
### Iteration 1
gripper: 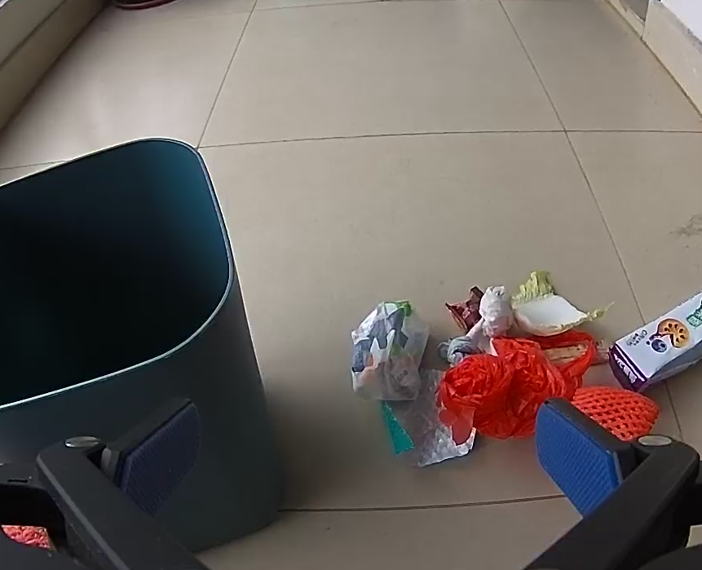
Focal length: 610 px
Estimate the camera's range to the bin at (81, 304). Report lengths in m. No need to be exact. 0.52 m.
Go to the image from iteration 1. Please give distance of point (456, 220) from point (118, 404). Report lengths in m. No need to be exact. 0.56 m.

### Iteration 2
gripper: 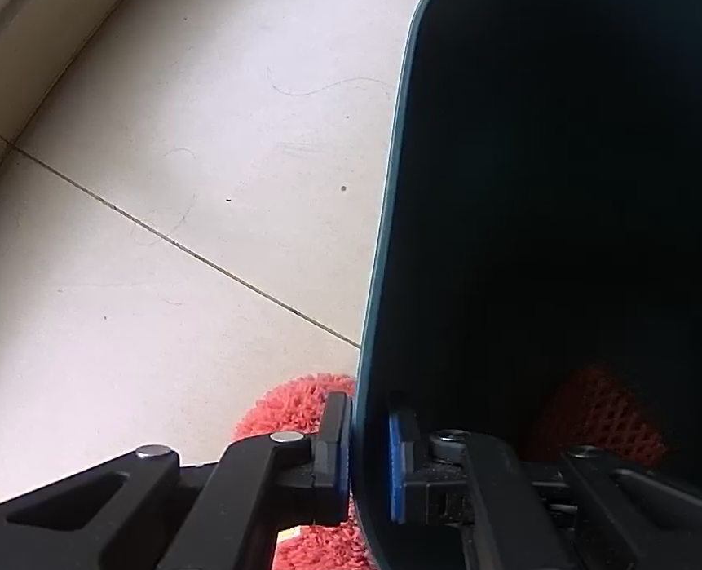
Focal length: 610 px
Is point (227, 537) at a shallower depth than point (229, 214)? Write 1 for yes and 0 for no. 1
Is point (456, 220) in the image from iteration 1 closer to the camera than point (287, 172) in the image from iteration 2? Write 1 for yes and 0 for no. 0

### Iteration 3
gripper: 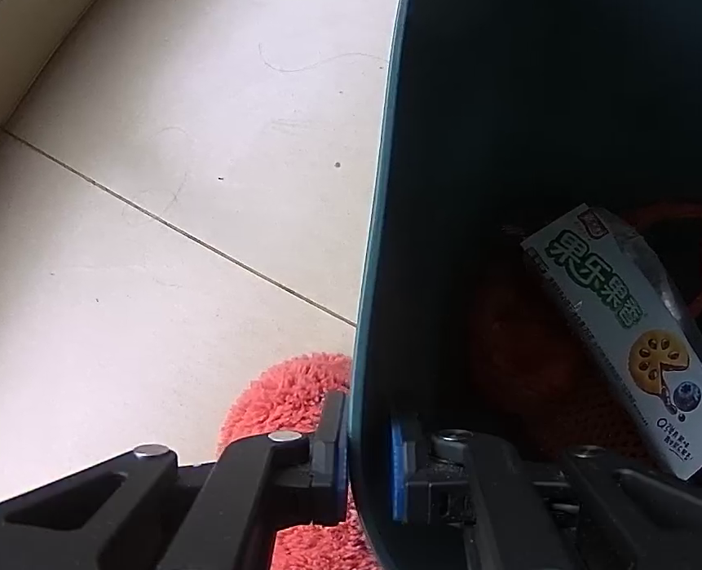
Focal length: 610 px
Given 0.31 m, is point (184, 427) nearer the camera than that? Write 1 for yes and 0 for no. 0

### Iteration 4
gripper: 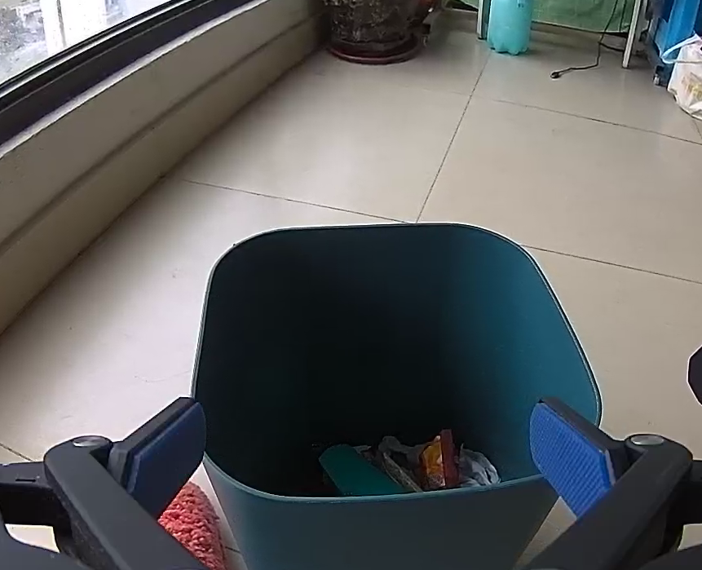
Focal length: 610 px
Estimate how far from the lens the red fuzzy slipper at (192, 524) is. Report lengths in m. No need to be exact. 0.46 m.
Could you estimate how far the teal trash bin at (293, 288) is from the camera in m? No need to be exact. 0.46 m.
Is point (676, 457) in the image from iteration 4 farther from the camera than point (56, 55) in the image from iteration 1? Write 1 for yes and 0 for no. 0
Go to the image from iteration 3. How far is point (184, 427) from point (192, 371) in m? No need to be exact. 0.04 m.
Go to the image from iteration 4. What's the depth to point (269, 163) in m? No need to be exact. 1.10 m.
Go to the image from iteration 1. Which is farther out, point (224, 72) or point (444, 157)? Point (224, 72).
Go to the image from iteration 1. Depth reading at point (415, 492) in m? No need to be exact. 0.53 m.
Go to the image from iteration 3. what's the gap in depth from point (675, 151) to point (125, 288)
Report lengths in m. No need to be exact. 0.19 m.
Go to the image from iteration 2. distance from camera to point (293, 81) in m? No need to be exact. 0.50 m.
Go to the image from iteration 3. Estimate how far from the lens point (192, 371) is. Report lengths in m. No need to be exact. 0.43 m.
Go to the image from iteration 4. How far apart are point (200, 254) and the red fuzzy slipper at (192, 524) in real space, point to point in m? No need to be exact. 0.49 m.
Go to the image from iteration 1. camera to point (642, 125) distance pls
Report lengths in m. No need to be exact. 0.92 m.
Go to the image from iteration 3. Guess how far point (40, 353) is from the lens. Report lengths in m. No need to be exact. 0.46 m.
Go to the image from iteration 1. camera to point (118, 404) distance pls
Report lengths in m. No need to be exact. 0.31 m.
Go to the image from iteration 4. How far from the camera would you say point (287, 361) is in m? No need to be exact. 0.49 m.
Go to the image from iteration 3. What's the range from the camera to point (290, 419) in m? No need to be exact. 0.38 m.
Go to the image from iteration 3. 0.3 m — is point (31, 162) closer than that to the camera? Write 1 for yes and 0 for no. 0
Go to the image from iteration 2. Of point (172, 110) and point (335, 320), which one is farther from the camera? Point (172, 110).
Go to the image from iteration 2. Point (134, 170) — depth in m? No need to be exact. 0.50 m.
